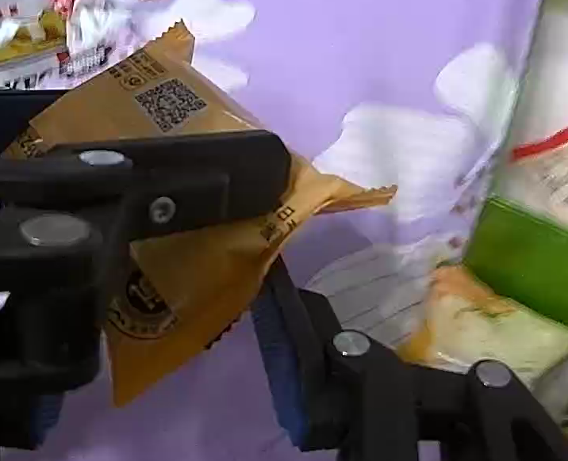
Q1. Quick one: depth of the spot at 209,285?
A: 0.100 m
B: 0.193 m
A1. A

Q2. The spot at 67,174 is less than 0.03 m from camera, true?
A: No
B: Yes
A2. A

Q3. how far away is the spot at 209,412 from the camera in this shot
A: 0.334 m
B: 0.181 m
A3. B

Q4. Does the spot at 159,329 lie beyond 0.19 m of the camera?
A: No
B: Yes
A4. A

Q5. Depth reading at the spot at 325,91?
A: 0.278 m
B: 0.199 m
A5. A

